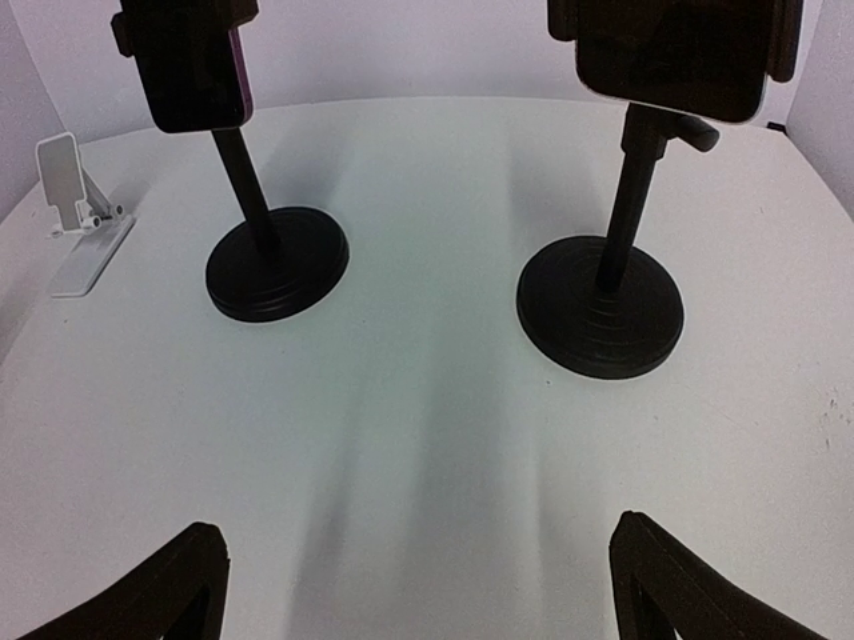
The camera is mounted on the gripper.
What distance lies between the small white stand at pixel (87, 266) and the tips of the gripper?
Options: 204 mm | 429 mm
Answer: 429 mm
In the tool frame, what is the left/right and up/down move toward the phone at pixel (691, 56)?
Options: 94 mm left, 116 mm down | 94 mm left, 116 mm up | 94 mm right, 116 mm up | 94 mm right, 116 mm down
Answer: 94 mm right, 116 mm up
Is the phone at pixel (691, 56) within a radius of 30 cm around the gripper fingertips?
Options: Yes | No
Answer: Yes
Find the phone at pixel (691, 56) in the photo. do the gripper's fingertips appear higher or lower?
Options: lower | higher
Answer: lower
